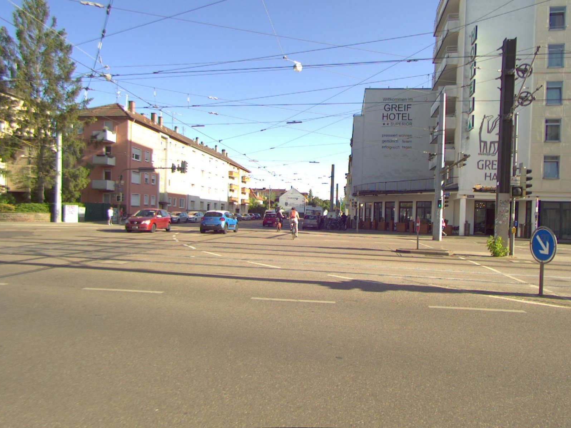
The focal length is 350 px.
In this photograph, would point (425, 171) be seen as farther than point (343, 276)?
Yes

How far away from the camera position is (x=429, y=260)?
418 inches

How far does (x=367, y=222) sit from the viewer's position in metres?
36.7

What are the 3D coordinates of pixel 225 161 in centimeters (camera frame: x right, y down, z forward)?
(-1306, -1108, 7732)

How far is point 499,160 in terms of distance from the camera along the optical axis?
13648 mm

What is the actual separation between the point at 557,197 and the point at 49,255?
33.3 m

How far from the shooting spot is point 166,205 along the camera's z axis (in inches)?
2081

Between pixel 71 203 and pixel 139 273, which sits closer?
pixel 139 273

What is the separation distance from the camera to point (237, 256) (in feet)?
34.0

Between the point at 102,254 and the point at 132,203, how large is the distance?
3737 cm

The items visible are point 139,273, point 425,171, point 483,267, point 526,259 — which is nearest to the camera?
point 139,273

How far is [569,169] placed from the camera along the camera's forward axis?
2667 cm

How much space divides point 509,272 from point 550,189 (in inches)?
959

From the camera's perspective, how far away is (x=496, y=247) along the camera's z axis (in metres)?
13.5

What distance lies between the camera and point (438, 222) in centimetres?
2515

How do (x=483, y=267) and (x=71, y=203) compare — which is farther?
(x=71, y=203)

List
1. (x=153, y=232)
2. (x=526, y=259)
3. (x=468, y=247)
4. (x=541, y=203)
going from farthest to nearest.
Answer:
(x=541, y=203), (x=153, y=232), (x=468, y=247), (x=526, y=259)

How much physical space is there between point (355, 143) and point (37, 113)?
1236 inches

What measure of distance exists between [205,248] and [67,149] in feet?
100.0

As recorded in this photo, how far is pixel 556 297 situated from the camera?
19.4ft

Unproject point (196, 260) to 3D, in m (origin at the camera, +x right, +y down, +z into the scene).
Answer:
(-2.30, 1.18, 9.27)

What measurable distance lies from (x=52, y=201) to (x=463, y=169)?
3674 cm

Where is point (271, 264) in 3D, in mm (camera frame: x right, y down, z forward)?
(-357, 1233, 8922)
